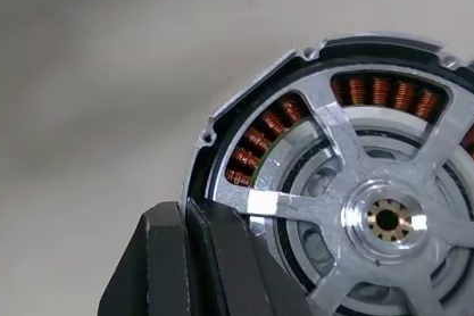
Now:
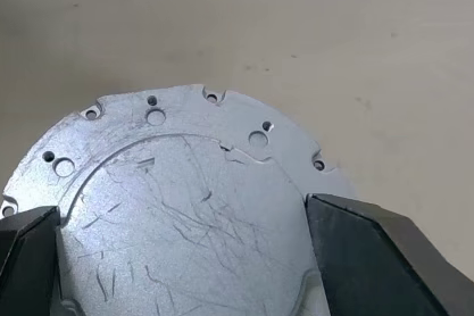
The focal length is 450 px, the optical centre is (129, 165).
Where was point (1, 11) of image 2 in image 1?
[84, 81]
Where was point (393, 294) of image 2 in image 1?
on the gripper
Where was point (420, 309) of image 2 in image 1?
on the gripper
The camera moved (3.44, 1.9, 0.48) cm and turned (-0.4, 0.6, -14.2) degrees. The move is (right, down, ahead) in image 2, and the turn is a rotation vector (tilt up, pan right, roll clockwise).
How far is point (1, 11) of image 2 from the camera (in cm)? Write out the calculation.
Match in image 1: (84, 81)
Lens distortion: small
With the camera's turn undone = (84, 81) rotated by (0.4, -0.6, 14.2) degrees = (102, 69)
Parallax in x = 102 − 1 = 101 px
Pixels from centre = 102 − 129 = -27 px
Depth = (focal length × move right − pixels from centre × move ahead) ÷ parallax = (450 × 3.44 − (-27) × 0.48) ÷ 101 = (1548 − (-12.96)) ÷ 101 = 1560.96 ÷ 101 = 15.5 cm
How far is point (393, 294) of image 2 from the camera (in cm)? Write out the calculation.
Match in image 1: it moves with the camera, so can't triangulate
Estimated depth ≈ 6.9 cm
